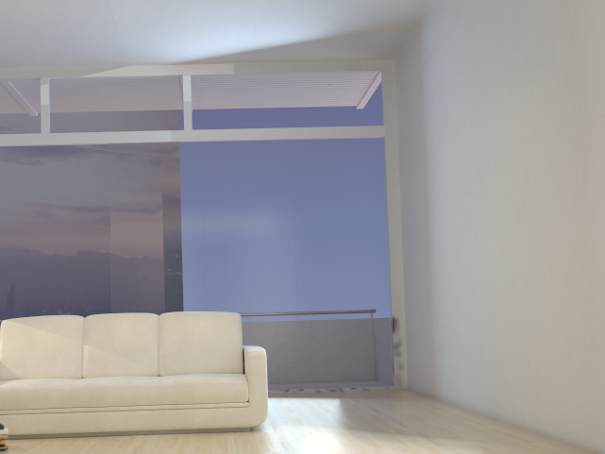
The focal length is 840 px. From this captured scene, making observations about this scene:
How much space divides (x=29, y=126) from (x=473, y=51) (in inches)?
399

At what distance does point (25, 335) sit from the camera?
6214 mm

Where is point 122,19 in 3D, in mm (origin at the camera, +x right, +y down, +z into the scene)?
(-1663, -1910, 7737)

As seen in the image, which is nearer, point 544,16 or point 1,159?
point 544,16

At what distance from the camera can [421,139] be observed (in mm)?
8239

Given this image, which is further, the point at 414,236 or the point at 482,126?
the point at 414,236

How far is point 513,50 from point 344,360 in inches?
167

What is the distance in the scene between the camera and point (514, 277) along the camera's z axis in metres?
5.75

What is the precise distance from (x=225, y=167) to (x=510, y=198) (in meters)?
3.99

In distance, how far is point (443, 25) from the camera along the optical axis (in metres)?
7.43

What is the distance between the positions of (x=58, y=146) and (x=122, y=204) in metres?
6.20

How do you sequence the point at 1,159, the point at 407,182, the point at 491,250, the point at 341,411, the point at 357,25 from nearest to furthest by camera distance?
the point at 491,250, the point at 341,411, the point at 357,25, the point at 407,182, the point at 1,159

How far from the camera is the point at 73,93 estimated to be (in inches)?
384

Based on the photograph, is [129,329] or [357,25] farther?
[357,25]

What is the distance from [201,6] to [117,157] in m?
2.19

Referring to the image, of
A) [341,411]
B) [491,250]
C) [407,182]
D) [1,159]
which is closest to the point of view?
[491,250]

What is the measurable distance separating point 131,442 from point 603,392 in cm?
285

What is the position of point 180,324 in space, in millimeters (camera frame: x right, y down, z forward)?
(-936, 747, 6365)

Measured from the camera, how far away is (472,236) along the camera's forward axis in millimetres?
6675

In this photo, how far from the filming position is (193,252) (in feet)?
29.4

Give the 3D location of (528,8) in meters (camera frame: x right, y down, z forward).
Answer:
(1.41, -1.37, 5.49)

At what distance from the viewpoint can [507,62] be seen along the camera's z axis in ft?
19.3

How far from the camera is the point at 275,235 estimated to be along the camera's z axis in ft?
29.7
